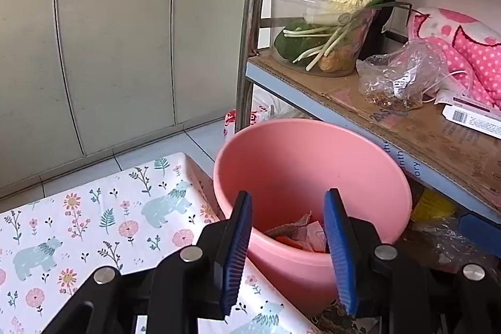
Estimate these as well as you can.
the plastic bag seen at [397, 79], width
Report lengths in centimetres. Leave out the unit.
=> 10.2
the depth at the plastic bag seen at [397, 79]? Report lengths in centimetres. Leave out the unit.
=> 43.2
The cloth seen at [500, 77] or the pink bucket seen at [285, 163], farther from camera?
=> cloth
